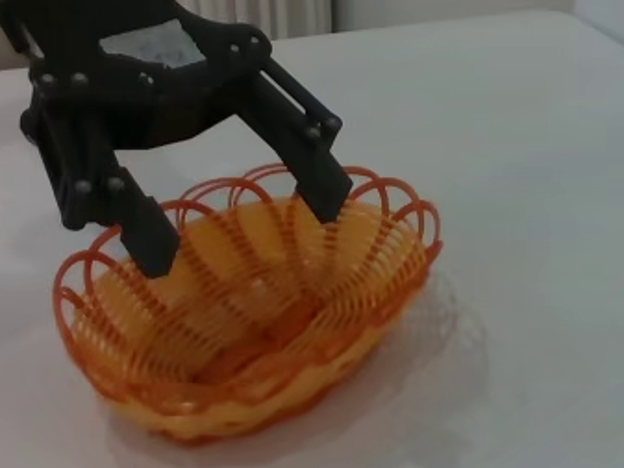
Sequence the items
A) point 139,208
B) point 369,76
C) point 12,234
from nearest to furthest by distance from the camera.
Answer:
point 139,208 → point 12,234 → point 369,76

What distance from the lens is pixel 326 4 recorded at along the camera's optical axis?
1844 mm

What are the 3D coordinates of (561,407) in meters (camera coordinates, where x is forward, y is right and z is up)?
(0.426, 0.096, -0.067)

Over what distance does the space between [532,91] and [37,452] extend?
16.80 inches

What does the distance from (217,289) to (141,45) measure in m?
0.14

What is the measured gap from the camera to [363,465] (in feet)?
1.32

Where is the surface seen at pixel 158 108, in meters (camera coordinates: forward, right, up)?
(0.372, -0.050, 0.041)

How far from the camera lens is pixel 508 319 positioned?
1.582ft

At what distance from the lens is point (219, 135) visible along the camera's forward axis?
66.9 centimetres

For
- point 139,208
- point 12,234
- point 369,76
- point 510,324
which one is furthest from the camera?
point 369,76

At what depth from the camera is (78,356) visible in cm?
41.8

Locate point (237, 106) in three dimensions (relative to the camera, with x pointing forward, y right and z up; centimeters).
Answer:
(40.4, -2.6, 4.6)

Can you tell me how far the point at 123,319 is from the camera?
0.46 metres

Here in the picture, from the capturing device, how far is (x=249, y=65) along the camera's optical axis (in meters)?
0.39

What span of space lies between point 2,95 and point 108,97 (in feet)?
1.30

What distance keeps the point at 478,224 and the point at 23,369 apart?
231mm

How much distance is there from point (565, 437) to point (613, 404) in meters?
0.03

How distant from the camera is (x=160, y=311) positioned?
1.562 ft

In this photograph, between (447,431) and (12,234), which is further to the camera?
(12,234)

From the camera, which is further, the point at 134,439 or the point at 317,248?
the point at 317,248

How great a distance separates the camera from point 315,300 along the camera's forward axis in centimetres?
48.5

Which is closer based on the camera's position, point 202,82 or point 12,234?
point 202,82

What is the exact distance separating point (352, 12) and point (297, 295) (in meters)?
1.35
